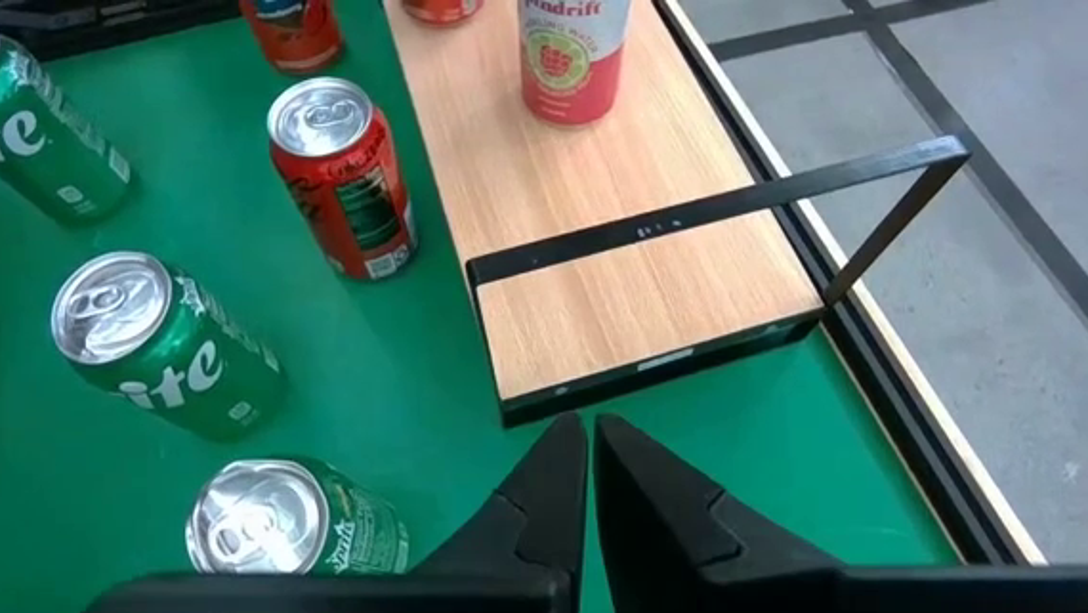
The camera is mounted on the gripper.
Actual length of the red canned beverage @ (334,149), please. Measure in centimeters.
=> Somewhere around 12.2 centimeters.
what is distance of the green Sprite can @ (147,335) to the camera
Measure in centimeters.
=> That's 27.1 centimeters.
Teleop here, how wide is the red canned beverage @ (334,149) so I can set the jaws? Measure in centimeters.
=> My estimate is 6.0 centimeters.
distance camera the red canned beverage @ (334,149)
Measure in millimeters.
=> Its depth is about 315 millimeters.
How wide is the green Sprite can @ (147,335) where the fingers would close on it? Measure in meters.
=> Just about 0.062 meters.
